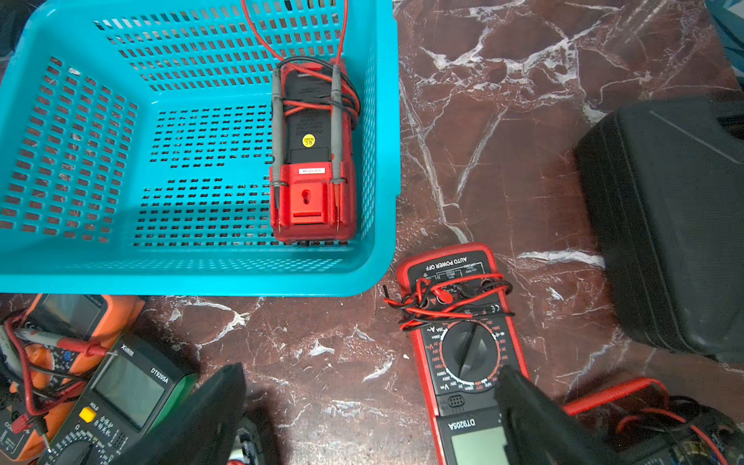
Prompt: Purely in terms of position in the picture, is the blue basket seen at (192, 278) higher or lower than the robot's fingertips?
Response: In the picture, the blue basket seen at (192, 278) appears higher than the robot's fingertips.

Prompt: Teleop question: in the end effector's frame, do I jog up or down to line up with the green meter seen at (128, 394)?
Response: Go down.

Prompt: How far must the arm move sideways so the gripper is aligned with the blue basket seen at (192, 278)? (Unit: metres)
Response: That's 0.120 metres to the left.

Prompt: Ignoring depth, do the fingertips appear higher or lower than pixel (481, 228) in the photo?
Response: In the photo, the fingertips appear lower than pixel (481, 228).

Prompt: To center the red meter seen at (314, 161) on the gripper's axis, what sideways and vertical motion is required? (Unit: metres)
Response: Move the gripper 0.051 metres to the left and 0.030 metres up.

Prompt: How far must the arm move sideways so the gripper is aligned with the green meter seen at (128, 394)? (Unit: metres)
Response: That's 0.224 metres to the left.

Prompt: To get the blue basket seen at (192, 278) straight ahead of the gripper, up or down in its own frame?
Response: Shift down.

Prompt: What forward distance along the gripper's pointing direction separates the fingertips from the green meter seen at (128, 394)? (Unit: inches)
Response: 3.6 inches.

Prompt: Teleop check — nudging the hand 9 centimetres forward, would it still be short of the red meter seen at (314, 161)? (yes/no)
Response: yes

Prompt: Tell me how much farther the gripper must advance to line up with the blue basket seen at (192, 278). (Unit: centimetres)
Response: 8.3 centimetres in the pointing direction.

